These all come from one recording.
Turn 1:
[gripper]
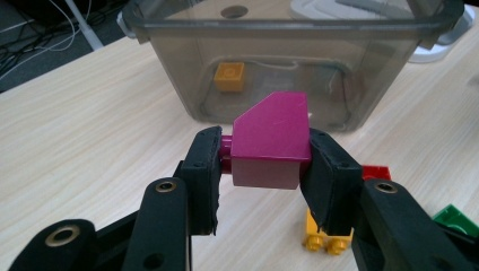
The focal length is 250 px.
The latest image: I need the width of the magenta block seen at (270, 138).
Side to side, the width of the magenta block seen at (270, 138) is about 1.1 inches.
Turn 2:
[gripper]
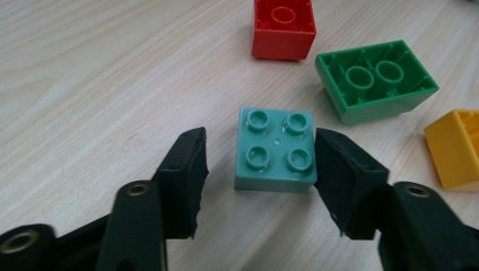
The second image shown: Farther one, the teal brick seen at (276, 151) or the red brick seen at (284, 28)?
Comparing the red brick seen at (284, 28) and the teal brick seen at (276, 151), the more distant object is the red brick.
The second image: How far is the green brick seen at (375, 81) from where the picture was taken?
The green brick seen at (375, 81) lies at roughly 4.6 inches from the camera.
